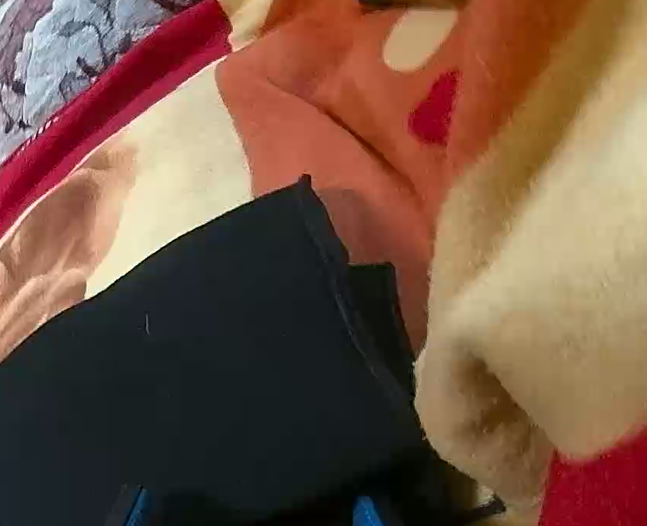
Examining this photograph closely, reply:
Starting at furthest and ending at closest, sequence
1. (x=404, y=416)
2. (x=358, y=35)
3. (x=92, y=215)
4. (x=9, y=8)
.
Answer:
(x=9, y=8)
(x=92, y=215)
(x=358, y=35)
(x=404, y=416)

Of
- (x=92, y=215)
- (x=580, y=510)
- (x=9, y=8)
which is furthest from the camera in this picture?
(x=9, y=8)

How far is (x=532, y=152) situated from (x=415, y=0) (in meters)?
0.117

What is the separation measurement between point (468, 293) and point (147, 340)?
98mm

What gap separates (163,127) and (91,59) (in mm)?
243

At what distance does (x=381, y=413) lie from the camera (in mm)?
100

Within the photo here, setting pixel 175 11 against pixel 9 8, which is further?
pixel 9 8

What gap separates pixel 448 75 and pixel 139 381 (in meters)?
0.144

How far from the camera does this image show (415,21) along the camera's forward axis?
0.561 ft

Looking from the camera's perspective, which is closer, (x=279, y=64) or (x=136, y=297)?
(x=136, y=297)

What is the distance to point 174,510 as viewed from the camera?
0.109 meters

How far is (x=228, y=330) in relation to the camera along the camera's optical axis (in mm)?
121

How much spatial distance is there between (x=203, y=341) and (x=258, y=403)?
0.025 meters

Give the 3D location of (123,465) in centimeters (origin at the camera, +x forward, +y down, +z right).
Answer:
(12.0, 5.7, -5.8)

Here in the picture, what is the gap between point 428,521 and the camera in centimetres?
10.0

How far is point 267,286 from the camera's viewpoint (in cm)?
12.4

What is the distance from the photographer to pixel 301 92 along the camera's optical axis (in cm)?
21.6

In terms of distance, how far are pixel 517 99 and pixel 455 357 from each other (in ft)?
0.159

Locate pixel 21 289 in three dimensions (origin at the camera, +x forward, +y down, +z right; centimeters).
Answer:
(25.0, 0.8, -18.2)

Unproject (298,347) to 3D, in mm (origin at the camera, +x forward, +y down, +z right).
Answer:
(112, 20, -6)

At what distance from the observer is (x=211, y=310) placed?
4.98 inches

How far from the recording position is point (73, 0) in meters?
0.375

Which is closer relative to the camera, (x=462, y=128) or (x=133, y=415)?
(x=462, y=128)
